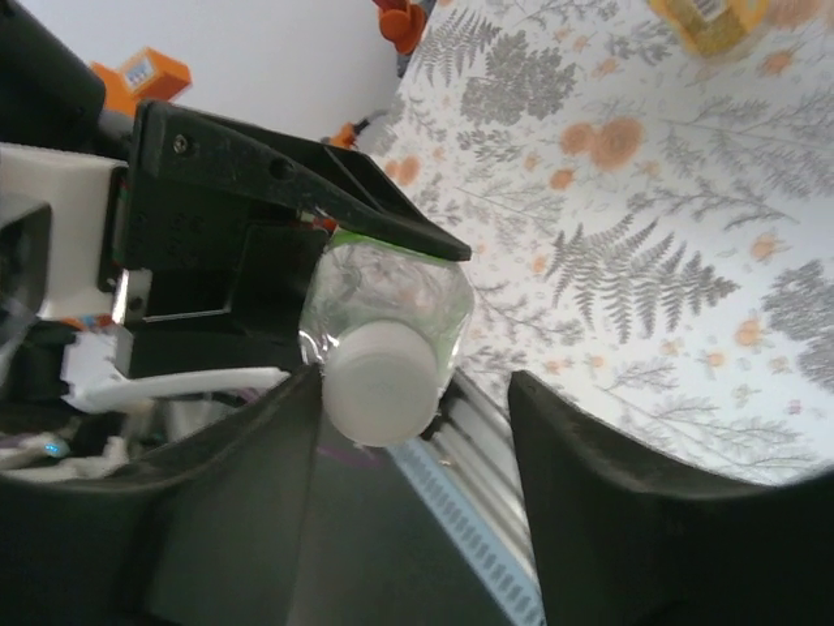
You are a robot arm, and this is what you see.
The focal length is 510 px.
**Along the horizontal axis of the image, is the yellow bottle @ <717, 29> left or right of the white cap @ <381, 390>?**
right

**Is the white cap @ <381, 390> more than 4.7 centimeters wide from edge to edge?**
no

**Judging by the image, which way, down or up, should the white cap @ <381, 390> go to reach the yellow bottle @ <717, 29>?**
up

